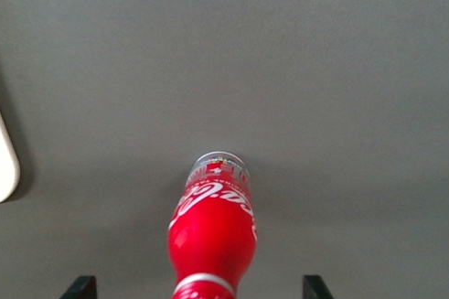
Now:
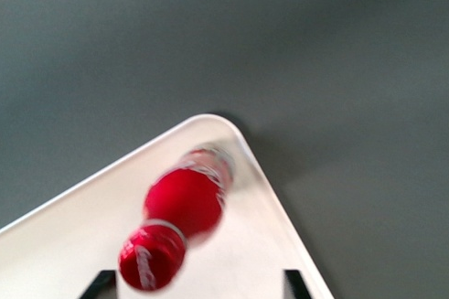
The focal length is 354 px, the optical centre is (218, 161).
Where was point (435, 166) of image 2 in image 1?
[145, 20]
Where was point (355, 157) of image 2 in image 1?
out of view
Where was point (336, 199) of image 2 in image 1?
[30, 27]
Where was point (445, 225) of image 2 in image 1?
[145, 94]
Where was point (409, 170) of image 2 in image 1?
[115, 15]
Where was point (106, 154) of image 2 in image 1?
out of view
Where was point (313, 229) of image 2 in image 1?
out of view
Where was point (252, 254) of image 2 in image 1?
out of view
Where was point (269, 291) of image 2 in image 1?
out of view
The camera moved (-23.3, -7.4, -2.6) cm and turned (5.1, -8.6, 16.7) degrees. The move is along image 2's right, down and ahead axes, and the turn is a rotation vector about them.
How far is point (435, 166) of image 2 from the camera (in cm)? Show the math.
In image 1: (145, 20)
Lens distortion: small
Corrected for the turn = (145, 20) rotated by (-5.1, 8.6, -16.7) degrees = (169, 76)
Parallax in x = 169 - 435 = -266 px
Pixels from centre = 169 - 218 = -49 px
Depth = (focal length * move right - pixels from centre * move ahead) / parallax = (354 * (-23.3) - (-49) * (-2.6)) / (-266) = (-8248.2 - 127.4) / (-266) = -8375.6 / (-266) = 31.5 cm
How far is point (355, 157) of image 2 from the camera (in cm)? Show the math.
In image 1: out of view, so can't triangulate
Depth by eye: about 31.6 cm
